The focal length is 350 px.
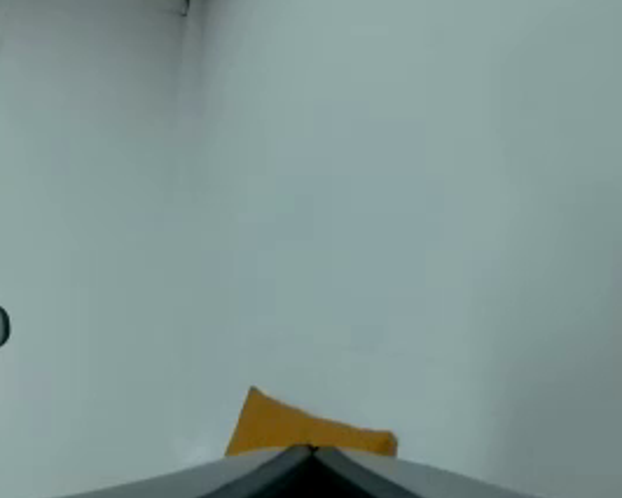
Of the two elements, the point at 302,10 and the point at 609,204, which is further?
the point at 302,10

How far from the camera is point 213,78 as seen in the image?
1.28m

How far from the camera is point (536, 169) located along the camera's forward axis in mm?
337

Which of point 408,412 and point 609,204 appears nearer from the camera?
point 609,204

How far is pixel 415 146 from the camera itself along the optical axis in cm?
48.5

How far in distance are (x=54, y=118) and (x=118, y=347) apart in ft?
3.32

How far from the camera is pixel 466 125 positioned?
414mm

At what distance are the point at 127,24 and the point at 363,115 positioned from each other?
162.3cm

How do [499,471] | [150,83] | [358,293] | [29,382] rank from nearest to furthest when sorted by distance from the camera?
[499,471]
[358,293]
[29,382]
[150,83]

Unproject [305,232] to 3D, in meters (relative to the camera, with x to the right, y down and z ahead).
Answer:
(-0.012, -0.033, 0.706)

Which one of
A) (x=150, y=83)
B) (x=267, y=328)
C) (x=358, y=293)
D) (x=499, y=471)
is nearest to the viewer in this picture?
(x=499, y=471)

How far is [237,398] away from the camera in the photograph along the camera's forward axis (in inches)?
35.48

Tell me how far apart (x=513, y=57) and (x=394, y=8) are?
26.0 cm

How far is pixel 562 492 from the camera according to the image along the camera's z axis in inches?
10.57

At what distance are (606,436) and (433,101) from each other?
1.467 ft

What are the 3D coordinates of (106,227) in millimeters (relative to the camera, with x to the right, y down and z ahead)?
(-845, -98, 1351)

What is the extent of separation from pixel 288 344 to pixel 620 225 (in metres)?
0.61

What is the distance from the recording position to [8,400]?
1.05 meters

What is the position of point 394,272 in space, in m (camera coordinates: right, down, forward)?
(0.121, 0.033, 0.505)

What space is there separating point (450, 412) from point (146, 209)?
4.650ft

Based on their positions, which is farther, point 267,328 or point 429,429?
point 267,328

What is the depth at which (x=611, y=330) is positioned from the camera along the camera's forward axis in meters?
0.26

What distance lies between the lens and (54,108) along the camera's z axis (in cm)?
129.8
